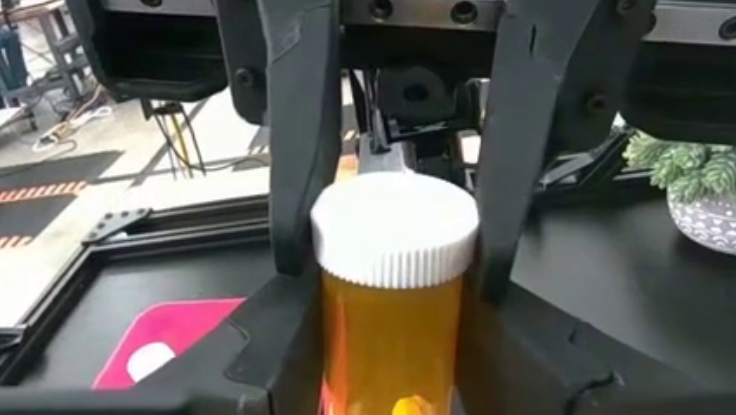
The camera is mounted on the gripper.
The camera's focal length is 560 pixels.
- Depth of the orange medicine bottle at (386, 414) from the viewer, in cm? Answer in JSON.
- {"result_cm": 9.4}
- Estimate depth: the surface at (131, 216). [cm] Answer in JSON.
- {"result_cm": 61.8}
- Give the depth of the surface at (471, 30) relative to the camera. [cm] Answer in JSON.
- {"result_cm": 14.2}
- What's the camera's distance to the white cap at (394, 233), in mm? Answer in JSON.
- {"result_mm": 86}
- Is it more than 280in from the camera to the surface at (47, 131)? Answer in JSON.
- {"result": false}
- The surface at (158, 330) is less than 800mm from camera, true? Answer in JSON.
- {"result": true}
